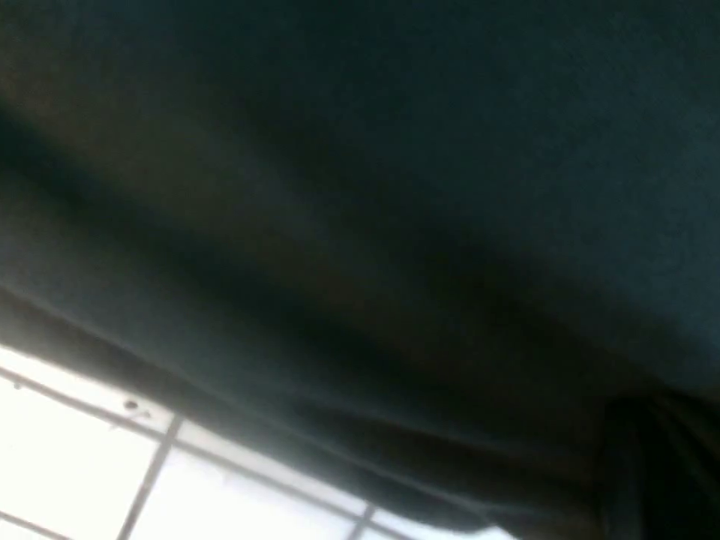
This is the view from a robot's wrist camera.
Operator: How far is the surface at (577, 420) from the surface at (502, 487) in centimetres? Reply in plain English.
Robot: Estimated: 2.2 centimeters.
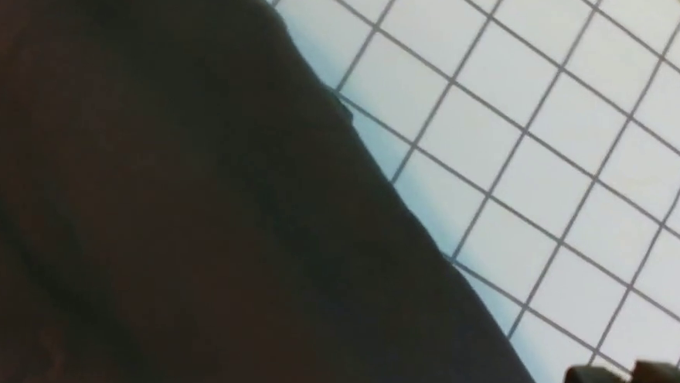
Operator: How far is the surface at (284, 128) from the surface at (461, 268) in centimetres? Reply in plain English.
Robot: Estimated: 11.4 centimeters.
